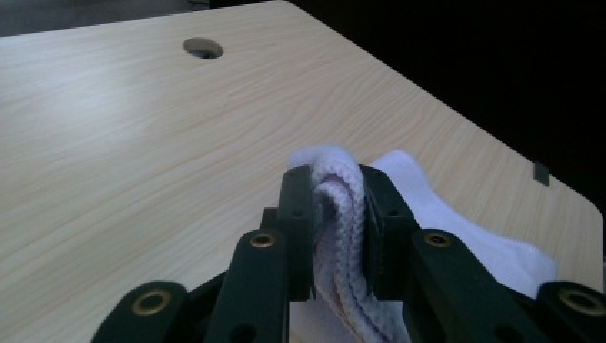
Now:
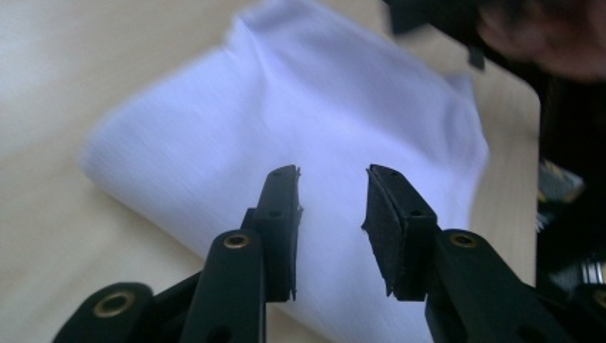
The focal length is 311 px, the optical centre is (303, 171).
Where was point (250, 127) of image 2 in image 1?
hidden
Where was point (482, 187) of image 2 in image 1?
hidden
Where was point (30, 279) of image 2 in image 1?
hidden
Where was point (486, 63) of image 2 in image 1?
[550, 179]
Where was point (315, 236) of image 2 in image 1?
hidden
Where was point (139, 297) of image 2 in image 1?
on the gripper
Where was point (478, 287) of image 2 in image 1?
on the gripper
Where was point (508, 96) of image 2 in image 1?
[571, 211]
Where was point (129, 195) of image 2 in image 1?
hidden
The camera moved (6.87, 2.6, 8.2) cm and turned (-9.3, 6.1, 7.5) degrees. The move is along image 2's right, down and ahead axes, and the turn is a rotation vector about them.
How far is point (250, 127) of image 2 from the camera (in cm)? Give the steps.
Same point in image 1: hidden, so can't triangulate
Depth by eye ≈ 20.0 cm
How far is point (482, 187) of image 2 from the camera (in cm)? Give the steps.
Same point in image 1: hidden, so can't triangulate
Depth by eye ≈ 24.6 cm
